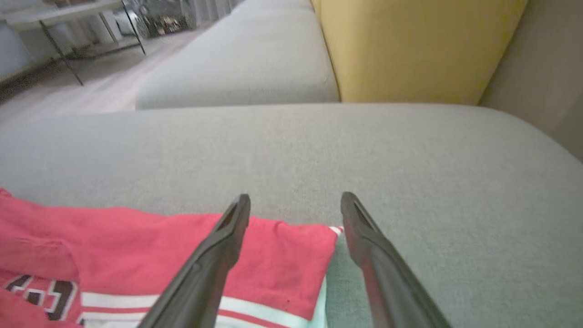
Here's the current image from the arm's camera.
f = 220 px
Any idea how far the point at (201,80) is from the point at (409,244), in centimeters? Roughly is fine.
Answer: approx. 61 cm
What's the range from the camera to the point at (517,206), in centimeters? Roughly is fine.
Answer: approx. 22 cm
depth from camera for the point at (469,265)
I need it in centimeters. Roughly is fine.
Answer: approx. 18 cm
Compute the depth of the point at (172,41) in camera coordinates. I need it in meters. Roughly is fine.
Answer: approx. 2.44 m
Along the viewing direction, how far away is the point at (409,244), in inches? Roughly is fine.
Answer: approx. 8 in
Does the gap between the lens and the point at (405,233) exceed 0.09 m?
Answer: yes
